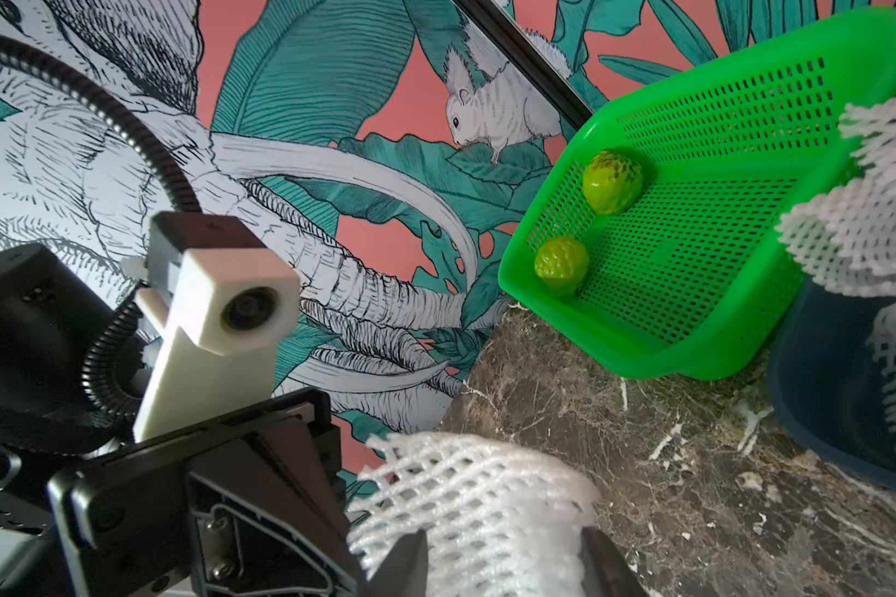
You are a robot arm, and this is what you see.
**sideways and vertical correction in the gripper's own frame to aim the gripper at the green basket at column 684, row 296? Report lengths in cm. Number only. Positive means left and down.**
(-18.3, 4.0)

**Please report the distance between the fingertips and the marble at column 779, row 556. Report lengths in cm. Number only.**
23.0

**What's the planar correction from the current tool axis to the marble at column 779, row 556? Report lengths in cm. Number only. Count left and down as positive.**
(-17.3, 12.6)

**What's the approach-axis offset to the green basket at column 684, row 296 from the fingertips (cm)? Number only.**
27.9

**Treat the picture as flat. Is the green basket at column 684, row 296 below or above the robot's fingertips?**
above

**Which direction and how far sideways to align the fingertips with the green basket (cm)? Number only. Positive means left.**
-18.3

